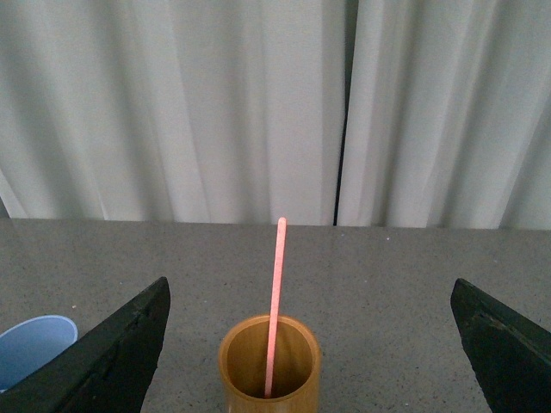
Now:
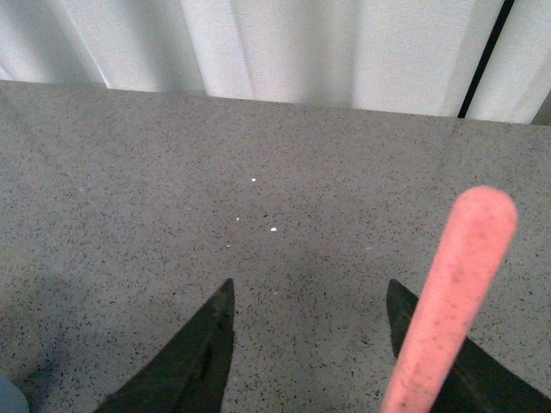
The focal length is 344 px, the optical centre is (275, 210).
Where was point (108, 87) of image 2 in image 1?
[106, 219]
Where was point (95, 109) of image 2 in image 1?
[99, 232]
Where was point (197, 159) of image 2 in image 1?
[179, 257]
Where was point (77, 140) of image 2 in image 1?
[90, 252]
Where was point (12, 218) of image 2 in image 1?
[52, 302]
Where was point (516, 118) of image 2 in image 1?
[361, 222]
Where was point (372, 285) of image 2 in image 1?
[289, 309]
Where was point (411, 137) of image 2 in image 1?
[305, 236]
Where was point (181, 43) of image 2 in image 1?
[161, 190]
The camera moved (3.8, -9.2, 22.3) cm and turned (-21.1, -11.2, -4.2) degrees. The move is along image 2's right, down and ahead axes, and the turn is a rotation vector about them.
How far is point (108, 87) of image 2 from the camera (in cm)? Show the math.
In image 1: (106, 219)
Lens distortion: small
Without the rotation = (106, 219) rotated by (21.1, 11.2, 4.2) degrees = (180, 81)
Shift in x = 180 - 108 = 72 px
Pixels from centre = 180 - 275 = -95 px
Depth = (focal length × move right - pixels from centre × move ahead) / shift = (344 × 3.8 - (-95) × 22.3) / 72 = (1307.2 - (-2118.5)) / 72 = 3425.7 / 72 = 47.6 cm
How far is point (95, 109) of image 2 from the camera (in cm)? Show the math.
In image 1: (99, 232)
Lens distortion: small
Without the rotation = (99, 232) rotated by (21.1, 11.2, 4.2) degrees = (175, 94)
Shift in x = 175 - 95 = 80 px
Pixels from centre = 175 - 275 = -100 px
Depth = (focal length × move right - pixels from centre × move ahead) / shift = (344 × 3.8 - (-100) × 22.3) / 80 = (1307.2 - (-2230)) / 80 = 3537.2 / 80 = 44.2 cm
